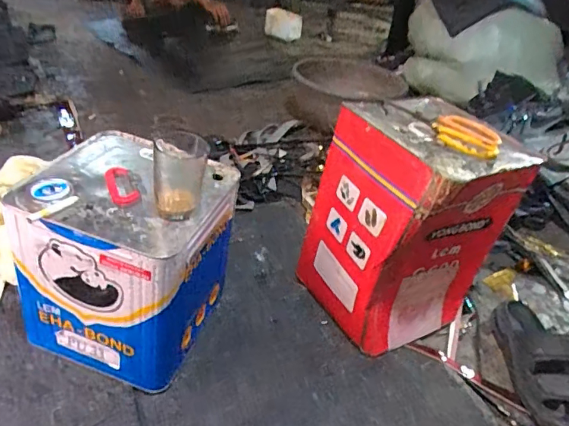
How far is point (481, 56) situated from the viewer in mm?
1554

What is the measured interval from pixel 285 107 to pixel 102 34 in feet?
5.012

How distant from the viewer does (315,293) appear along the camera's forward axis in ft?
2.736

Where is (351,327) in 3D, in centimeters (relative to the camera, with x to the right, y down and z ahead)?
(10.8, 18.6, 75.7)

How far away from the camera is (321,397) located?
2.311 ft

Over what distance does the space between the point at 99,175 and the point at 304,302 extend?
40.9 cm

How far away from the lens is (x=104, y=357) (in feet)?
2.121

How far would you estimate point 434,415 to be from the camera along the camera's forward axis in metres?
0.692

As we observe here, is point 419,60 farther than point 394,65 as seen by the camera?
No

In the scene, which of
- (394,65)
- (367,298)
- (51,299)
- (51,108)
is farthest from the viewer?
(394,65)

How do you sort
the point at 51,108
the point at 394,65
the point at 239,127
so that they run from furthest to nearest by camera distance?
the point at 394,65, the point at 239,127, the point at 51,108

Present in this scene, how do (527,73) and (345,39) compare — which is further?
(345,39)

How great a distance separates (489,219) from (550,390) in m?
0.284

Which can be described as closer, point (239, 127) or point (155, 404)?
point (155, 404)

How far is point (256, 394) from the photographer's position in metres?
0.698

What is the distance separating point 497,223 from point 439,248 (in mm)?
106

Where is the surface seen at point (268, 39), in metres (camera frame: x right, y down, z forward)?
(-0.073, -0.803, 2.158)

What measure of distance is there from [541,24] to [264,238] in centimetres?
126.0

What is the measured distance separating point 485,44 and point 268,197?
3.232 feet

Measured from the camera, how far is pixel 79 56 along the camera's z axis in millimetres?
1930

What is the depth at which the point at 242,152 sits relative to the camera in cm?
127.1

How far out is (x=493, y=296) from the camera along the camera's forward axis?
0.938 m

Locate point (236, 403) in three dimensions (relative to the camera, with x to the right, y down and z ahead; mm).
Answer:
(-71, 279, 682)
